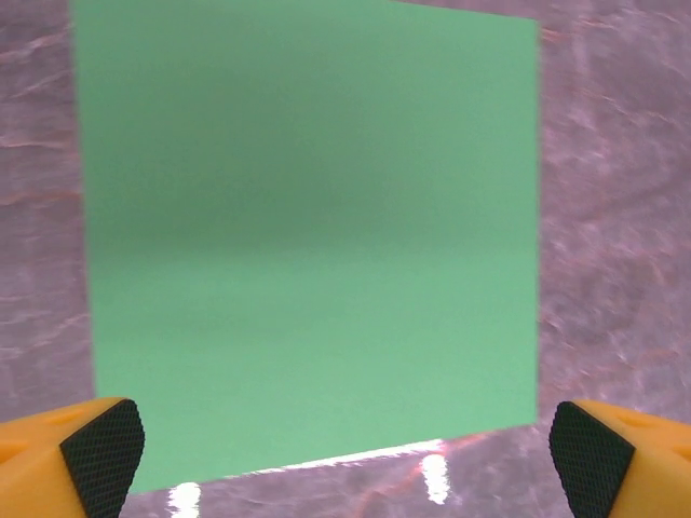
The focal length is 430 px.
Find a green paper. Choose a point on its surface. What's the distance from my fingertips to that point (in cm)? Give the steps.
Where the fingertips would meet: pixel (345, 417), depth: about 9.4 cm
Green paper: pixel (310, 169), depth: about 16.8 cm
Ahead = object depth - fingertip depth = 16.8 - 9.4 = 7.4 cm
Right of the fingertips: about -1.3 cm
Down from the fingertips: about -7.0 cm
Total distance = sqrt(ahead^2 + right^2 + down^2) = sqrt(7.4^2 + (-1.3)^2 + (-7.0)^2) = 10.3 cm
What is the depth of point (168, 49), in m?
0.152
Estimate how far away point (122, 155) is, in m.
0.150
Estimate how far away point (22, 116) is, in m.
0.141
